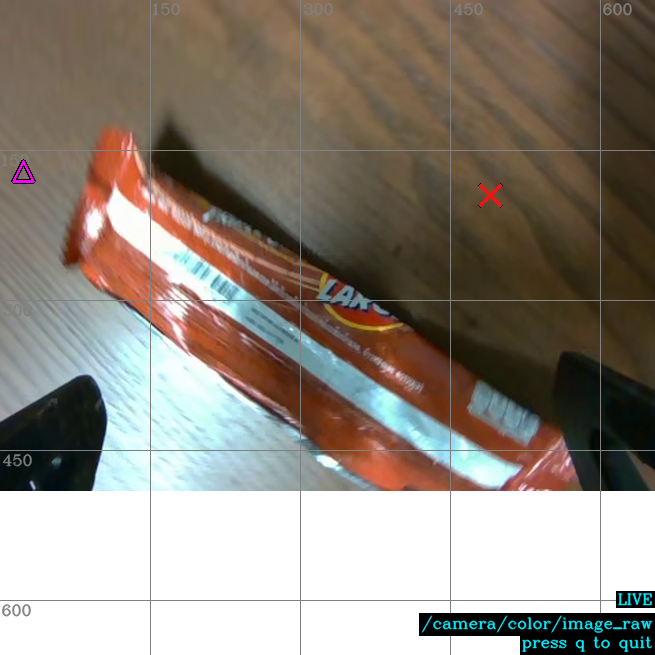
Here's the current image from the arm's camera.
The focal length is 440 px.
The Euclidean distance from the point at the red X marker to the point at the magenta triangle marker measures 17.0 centimetres.
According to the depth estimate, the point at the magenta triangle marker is 16.3 centimetres from the camera.
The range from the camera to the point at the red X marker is 14.7 centimetres.
